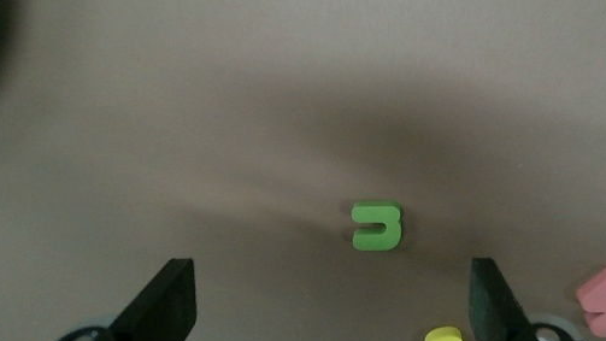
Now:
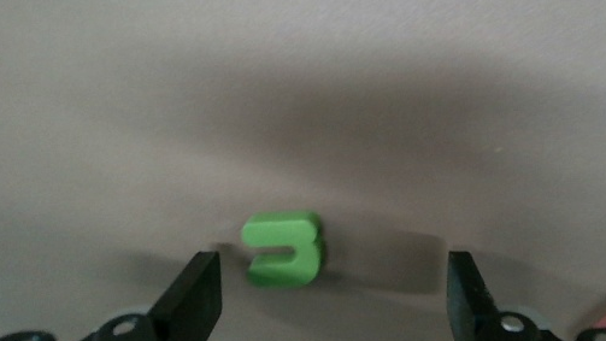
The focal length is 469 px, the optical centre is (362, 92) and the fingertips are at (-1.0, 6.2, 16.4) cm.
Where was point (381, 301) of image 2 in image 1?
[439, 263]
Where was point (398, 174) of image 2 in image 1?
[454, 179]
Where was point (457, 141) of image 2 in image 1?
[493, 160]
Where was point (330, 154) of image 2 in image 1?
[411, 164]
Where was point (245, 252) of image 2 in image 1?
[349, 227]
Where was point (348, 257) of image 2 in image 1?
[420, 232]
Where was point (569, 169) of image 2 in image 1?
[567, 180]
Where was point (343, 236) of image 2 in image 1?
[417, 218]
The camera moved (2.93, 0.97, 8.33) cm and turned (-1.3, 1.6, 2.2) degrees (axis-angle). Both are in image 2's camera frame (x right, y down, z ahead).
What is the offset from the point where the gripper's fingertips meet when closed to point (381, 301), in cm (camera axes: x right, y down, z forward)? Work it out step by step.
Same point in image 1: (439, 263)
Lens distortion: small
Without the rotation = (439, 263) rotated by (1.3, -1.6, -2.2) degrees = (431, 248)
Disparity in y = 248 - 301 = -53 px
Pixels from centre = 248 - 92 = 156 px
Depth = (focal length · move down - pixels from centre · move ahead) / disparity = (469 · 0.97 - 156 · 8.33) / (-53) = (454.93 - 1299.48) / (-53) = -844.55 / (-53) = 15.9 cm
Right of the camera = (x - centre x) · depth / focal length = (381 - 362) · 15.9 / 469 = 0.6 cm
Down from the camera = (y - centre y) · depth / focal length = (301 - 92) · 15.9 / 469 = 7.1 cm
From the fingertips = (right, down, depth) - fingertips = (0.6, 7.1, 15.9) - (-1.0, 6.2, 16.4) = (1.6, 0.9, -0.5) cm
Would closing now pinch that exact spot? yes
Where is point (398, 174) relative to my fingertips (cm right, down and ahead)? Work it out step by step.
Same point in image 1: (454, 179)
Lens distortion: small
Without the rotation = (454, 179) rotated by (1.3, -1.6, -2.2) degrees = (443, 164)
Disparity in x = 443 - 398 = 45 px
Pixels from centre = 443 - 362 = 81 px
Depth = (focal length · move right - pixels from centre · move ahead) / disparity = (469 · 2.93 - 81 · 8.33) / 45 = (1374.17 - 674.73) / 45 = 699.44 / 45 = 15.5 cm
Right of the camera = (x - centre x) · depth / focal length = (398 - 362) · 15.5 / 469 = 1.2 cm
Down from the camera = (y - centre y) · depth / focal length = (174 - 92) · 15.5 / 469 = 2.7 cm
From the fingertips = (right, down, depth) - fingertips = (1.2, 2.7, 15.5) - (-1.0, 6.2, 16.4) = (2.2, -3.5, -0.9) cm
Would closing now pinch that exact spot? no
